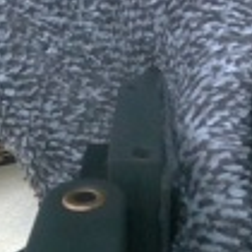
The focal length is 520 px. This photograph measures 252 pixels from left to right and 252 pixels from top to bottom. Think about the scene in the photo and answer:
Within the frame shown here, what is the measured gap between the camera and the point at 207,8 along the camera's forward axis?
9.6cm

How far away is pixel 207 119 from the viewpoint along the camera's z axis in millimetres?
89

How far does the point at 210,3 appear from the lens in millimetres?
96

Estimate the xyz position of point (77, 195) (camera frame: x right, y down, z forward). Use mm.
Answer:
(-6, 9, 72)

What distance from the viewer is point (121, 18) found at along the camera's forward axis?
10.7 centimetres

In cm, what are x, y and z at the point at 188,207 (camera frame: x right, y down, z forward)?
(1.0, 1.3, 8.4)

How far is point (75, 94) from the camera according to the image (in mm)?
108

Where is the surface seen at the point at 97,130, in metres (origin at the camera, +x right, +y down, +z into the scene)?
(-0.006, 0.001, 0.106)

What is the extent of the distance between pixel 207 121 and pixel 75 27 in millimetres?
38

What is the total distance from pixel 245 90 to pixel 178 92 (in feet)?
0.040

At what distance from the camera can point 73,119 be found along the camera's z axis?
0.107 meters

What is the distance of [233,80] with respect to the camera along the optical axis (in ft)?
0.299

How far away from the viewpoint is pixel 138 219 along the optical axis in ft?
0.249

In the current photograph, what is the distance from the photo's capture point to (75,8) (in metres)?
0.110
